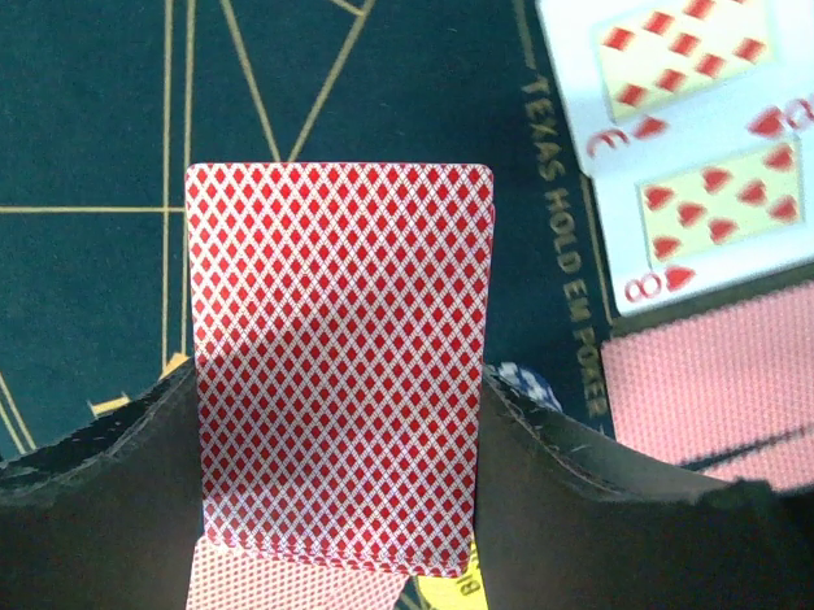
The length of the diamond-patterned red-backed card seen at 342,247 is about 9 cm.
From the image, the width of the diamond-patterned red-backed card seen at 342,247 is estimated at 6 cm.
Looking through the camera, the diamond-patterned red-backed card seen at 342,247 is about 11 cm away.
Measured from the camera, the playing card seen at 654,46 is 19 cm away.
